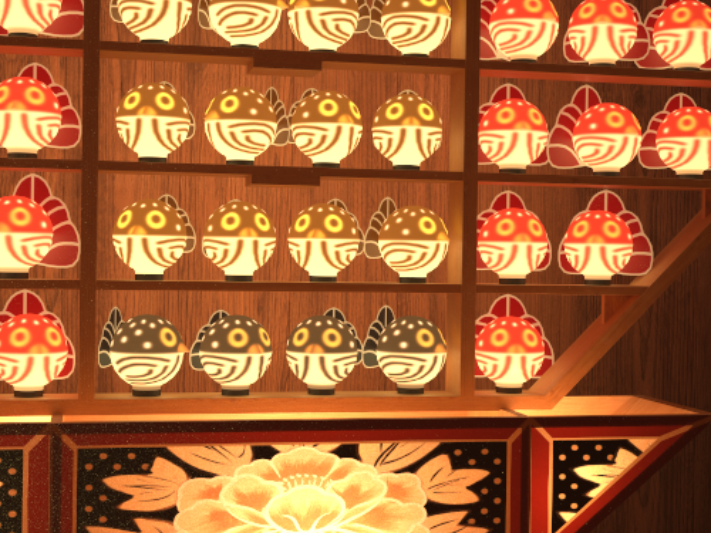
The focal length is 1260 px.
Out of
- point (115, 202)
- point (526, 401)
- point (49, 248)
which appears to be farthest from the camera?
point (115, 202)

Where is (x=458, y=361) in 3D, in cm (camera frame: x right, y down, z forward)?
(20, 19, 247)

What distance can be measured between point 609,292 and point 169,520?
98 cm

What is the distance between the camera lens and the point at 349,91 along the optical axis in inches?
120

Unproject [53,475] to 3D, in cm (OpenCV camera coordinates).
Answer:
(-52, 36, 218)

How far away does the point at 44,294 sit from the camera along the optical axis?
2900mm

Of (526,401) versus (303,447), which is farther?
(526,401)

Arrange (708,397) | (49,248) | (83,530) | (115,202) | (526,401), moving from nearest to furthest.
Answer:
(83,530) → (49,248) → (526,401) → (115,202) → (708,397)

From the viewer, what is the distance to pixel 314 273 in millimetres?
2438

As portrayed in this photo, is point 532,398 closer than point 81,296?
No

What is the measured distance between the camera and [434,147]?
97.0 inches

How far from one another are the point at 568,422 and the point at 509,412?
0.12 meters

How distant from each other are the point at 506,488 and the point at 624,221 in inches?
25.3

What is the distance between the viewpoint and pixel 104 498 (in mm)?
2195

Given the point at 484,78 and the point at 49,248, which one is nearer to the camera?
the point at 49,248

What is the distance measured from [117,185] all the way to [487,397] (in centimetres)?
104

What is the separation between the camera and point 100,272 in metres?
2.93

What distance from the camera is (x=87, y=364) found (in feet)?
7.58

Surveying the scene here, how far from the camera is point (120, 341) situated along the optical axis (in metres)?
2.34

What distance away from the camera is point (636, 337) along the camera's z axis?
321 cm

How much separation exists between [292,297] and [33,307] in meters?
0.77

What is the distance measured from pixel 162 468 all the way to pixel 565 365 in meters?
0.85

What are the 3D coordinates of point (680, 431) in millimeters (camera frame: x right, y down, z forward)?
(627, 318, 2425)
